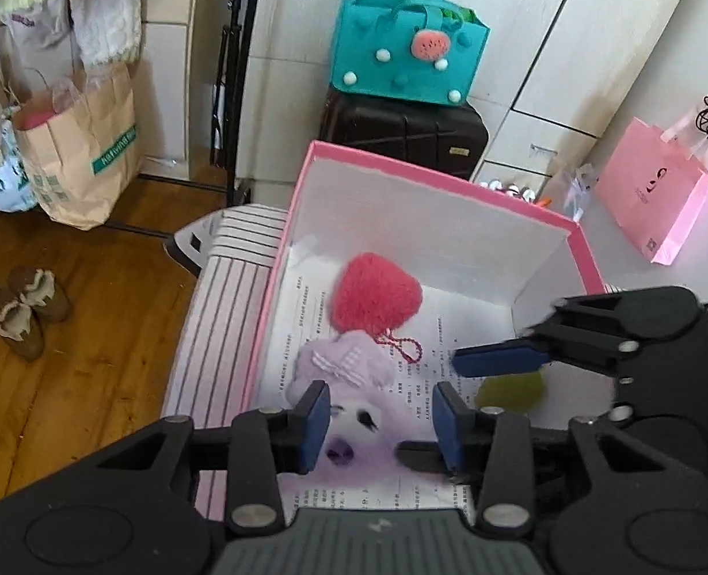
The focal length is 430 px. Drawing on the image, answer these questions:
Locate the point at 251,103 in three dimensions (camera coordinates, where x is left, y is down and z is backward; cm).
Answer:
(26.2, -46.2, -99.1)

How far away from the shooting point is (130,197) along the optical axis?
118.7cm

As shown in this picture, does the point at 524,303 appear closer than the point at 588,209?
Yes

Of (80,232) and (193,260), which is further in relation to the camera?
(80,232)

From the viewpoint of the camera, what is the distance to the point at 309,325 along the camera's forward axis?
0.996ft

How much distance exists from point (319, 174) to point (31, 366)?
3.182ft

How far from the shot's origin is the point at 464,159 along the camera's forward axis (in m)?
0.92

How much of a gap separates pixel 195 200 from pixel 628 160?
4.084 ft

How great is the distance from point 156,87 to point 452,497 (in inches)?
47.47

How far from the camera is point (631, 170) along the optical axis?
905 millimetres

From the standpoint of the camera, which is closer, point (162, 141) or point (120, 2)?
point (120, 2)

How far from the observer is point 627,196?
3.010 feet

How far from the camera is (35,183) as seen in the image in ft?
2.56

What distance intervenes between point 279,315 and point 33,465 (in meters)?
0.84

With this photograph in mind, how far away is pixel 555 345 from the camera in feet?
0.63

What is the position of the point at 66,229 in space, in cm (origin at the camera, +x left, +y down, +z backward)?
(85.4, -17.0, -105.8)

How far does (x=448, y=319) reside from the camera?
33.9 cm

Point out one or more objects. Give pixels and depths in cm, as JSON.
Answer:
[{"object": "teal felt bag", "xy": [410, 46], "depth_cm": 73.2}, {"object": "black suitcase", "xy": [410, 133], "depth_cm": 84.7}, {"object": "lilac plush dog", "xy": [358, 392], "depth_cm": 26.4}, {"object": "striped cloth", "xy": [225, 317], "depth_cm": 29.5}, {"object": "pink paper bag", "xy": [651, 196], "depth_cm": 83.9}, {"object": "pink box", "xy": [582, 242], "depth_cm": 27.7}]
